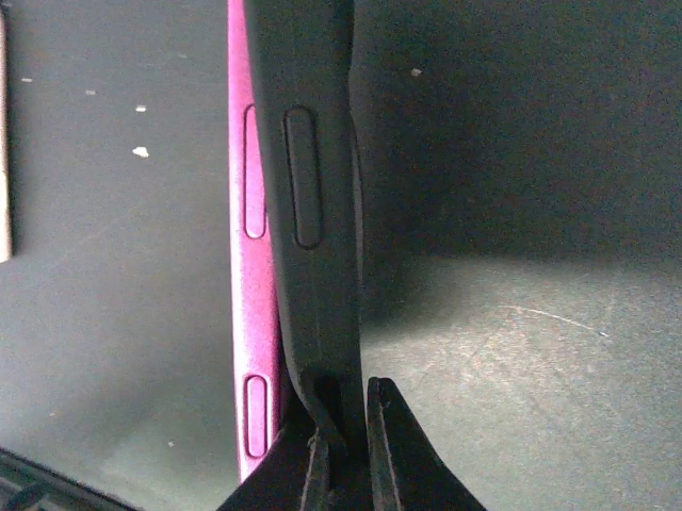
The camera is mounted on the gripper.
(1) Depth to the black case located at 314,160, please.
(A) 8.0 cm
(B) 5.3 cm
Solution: (B)
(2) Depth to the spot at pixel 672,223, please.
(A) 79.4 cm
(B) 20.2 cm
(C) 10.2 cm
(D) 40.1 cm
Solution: (C)
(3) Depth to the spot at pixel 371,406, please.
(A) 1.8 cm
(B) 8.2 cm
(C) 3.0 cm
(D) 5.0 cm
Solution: (B)
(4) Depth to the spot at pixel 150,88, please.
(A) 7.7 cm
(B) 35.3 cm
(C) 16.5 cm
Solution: (C)
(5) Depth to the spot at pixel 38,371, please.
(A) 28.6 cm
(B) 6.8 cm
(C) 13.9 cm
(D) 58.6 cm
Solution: (A)
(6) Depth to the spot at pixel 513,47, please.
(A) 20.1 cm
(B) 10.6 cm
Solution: (B)
